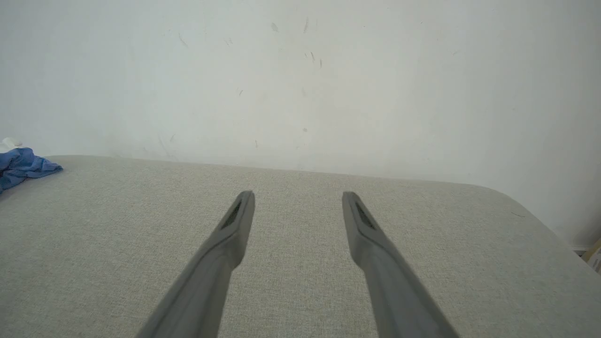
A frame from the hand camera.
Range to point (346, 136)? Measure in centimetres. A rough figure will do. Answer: around 57 centimetres
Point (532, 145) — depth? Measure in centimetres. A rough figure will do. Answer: around 53 centimetres
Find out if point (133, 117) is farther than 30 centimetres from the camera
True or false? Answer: true
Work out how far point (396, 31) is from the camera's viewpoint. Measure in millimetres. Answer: around 444 millimetres
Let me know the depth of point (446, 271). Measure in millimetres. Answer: around 271 millimetres
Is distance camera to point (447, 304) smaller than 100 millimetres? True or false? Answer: false
